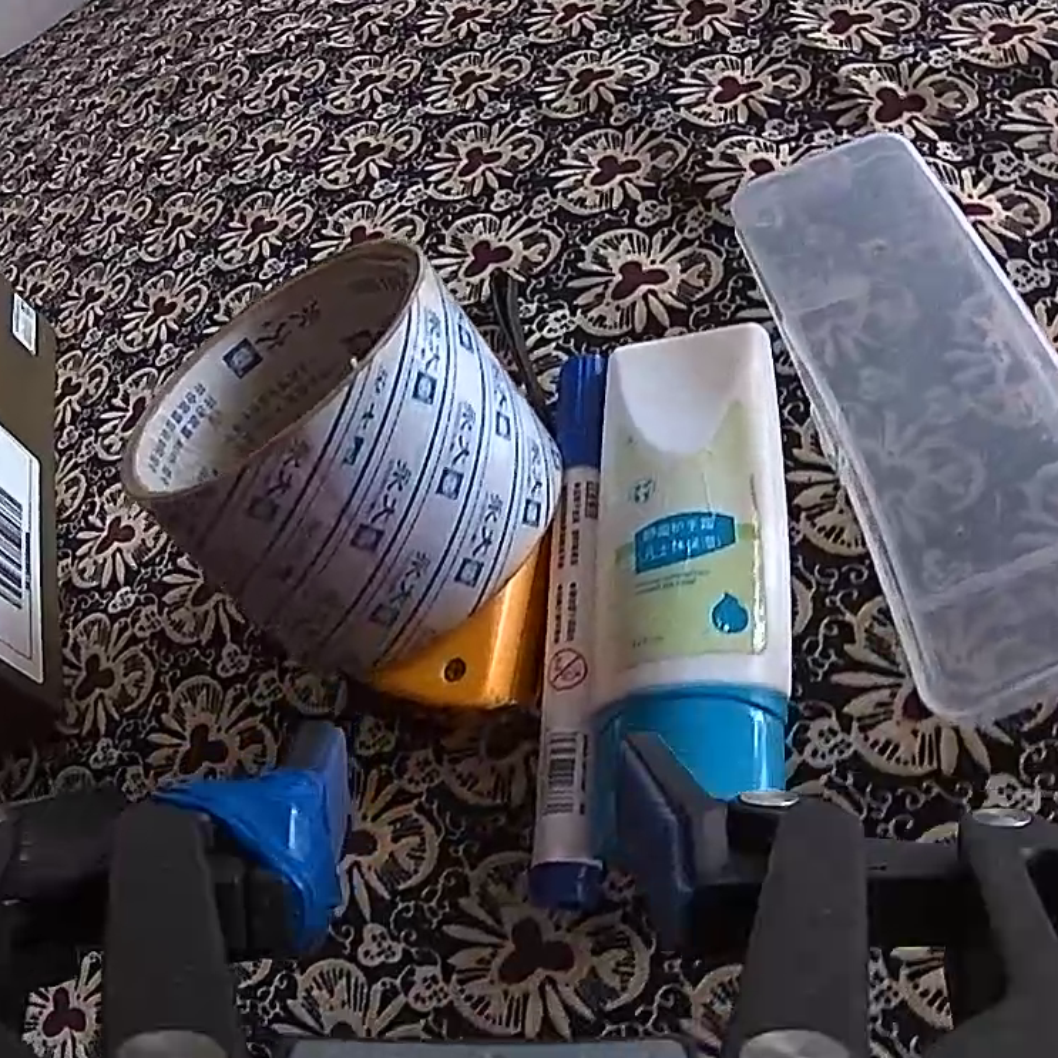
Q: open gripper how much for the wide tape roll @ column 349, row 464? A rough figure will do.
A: 3 in
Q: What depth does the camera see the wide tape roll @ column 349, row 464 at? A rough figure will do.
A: 8 in
